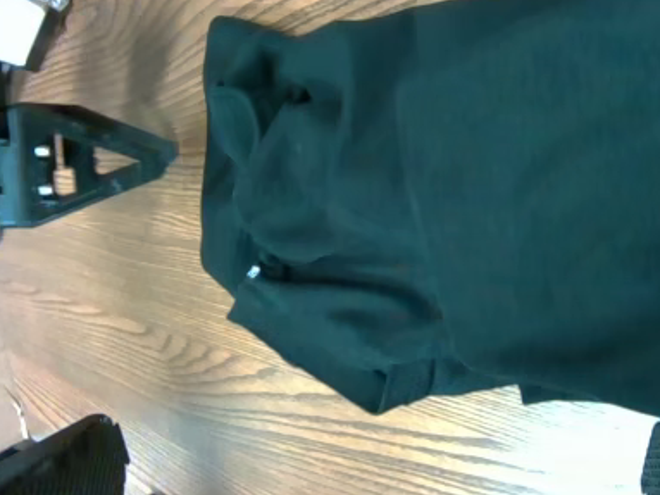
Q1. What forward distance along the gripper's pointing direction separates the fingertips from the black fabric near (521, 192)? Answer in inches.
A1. 5.2 inches

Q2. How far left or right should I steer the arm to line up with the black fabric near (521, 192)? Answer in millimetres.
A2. Right 51 millimetres

